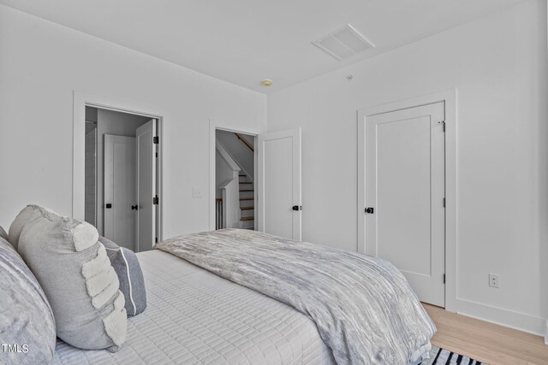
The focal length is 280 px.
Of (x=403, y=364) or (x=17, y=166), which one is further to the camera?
(x=17, y=166)

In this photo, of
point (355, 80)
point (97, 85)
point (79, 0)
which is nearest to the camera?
point (79, 0)

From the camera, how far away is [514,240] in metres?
2.38

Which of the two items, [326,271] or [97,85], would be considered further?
[97,85]

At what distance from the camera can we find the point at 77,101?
8.99ft

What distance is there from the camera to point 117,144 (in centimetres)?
427

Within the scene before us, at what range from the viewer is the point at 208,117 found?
3.83m

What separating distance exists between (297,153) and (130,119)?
2.73m

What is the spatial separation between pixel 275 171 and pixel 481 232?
8.54 feet

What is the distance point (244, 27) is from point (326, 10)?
783 millimetres

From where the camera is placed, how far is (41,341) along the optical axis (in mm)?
738

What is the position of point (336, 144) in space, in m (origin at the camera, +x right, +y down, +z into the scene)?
(0.82, -0.51, 3.68)

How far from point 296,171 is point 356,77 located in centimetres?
143

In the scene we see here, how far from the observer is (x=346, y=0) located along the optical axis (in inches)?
90.0

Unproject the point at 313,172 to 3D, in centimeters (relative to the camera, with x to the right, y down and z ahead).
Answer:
(56, -14, 391)

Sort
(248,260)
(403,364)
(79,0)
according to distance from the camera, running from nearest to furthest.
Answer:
1. (403,364)
2. (248,260)
3. (79,0)

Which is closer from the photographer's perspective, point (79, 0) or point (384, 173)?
point (79, 0)

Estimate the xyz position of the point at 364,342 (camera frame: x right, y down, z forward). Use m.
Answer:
(0.39, 0.69, 1.21)

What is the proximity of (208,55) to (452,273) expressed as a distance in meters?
3.45

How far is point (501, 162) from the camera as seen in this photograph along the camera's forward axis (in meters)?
2.45

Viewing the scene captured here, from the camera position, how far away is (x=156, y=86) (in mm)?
3326

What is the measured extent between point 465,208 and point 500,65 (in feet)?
4.27

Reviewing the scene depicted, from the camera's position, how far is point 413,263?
298 cm
